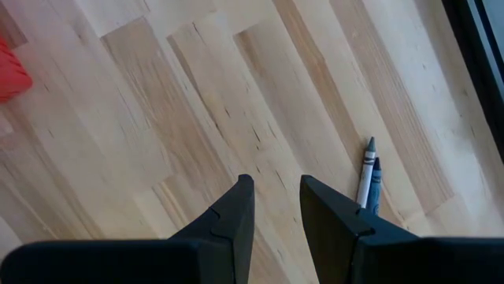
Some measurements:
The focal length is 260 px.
If the blue crayon at (375, 188) were removed, would the number of items to the left of the gripper, from the camera's view, go down?
Answer: no
Which half of the photo could you skip when looking for the blue crayon at (375, 188), left or right?
Answer: left
